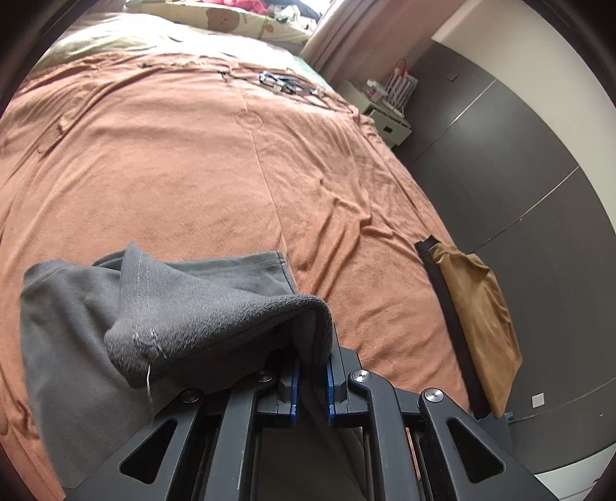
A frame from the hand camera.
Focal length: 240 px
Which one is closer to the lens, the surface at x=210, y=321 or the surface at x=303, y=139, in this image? the surface at x=210, y=321
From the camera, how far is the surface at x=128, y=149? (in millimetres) 216 mm
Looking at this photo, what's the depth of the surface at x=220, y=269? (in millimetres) 204 mm
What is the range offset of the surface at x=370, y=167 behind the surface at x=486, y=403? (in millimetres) 172 mm
